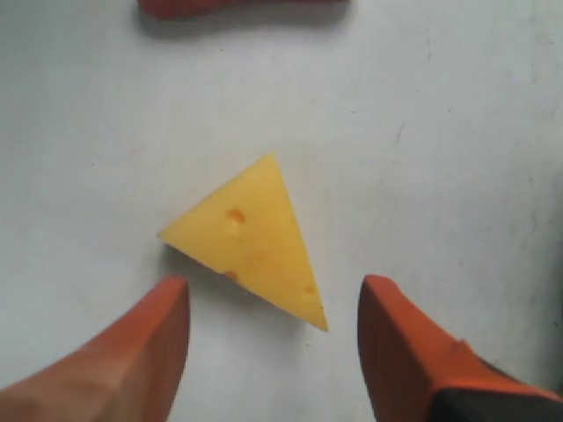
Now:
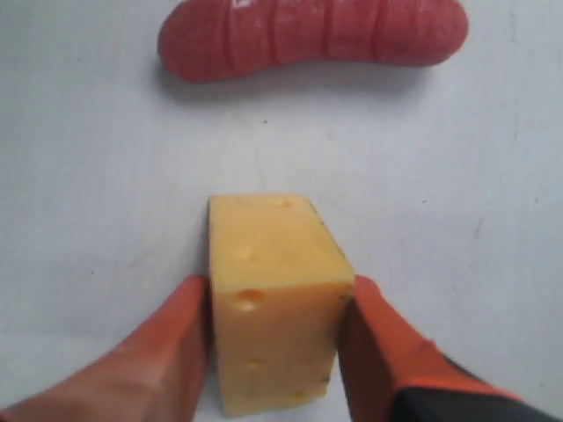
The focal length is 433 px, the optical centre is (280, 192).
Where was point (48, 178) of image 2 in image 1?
[60, 99]
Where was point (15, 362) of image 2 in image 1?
[43, 237]
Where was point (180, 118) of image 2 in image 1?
[156, 51]
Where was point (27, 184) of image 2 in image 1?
[45, 103]
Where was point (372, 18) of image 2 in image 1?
out of view
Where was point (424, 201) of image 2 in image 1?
[355, 112]
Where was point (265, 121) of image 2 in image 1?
[223, 52]
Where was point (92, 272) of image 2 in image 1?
[97, 169]
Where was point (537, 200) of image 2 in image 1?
[450, 109]
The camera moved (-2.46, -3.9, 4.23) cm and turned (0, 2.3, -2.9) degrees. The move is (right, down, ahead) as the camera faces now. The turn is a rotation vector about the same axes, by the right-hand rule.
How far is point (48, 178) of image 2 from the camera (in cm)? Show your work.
Match in image 1: (60, 99)
Lens distortion: small
With the camera's turn undone = (60, 99) rotated by (0, -2.3, 2.9) degrees = (43, 85)
Shift in y = 85 − 178 = -93 px
Pixels from centre = 85 − 192 = -107 px
Depth = (focal length × move down − pixels from centre × move ahead) ÷ shift = (433 × (-3.9) − (-107) × 4.23) ÷ (-93) = (-1688.7 − (-452.61)) ÷ (-93) = -1236.09 ÷ (-93) = 13.3 cm
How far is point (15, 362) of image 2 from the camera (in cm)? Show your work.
Match in image 1: (43, 237)
Lens distortion: small
With the camera's turn undone = (43, 237) rotated by (0, -2.3, 2.9) degrees = (18, 225)
Shift in y = 225 − 362 = -137 px
Pixels from centre = 225 − 192 = 33 px
Depth = (focal length × move down − pixels from centre × move ahead) ÷ shift = (433 × (-3.9) − 33 × 4.23) ÷ (-137) = (-1688.7 − 139.59) ÷ (-137) = -1828.29 ÷ (-137) = 13.3 cm
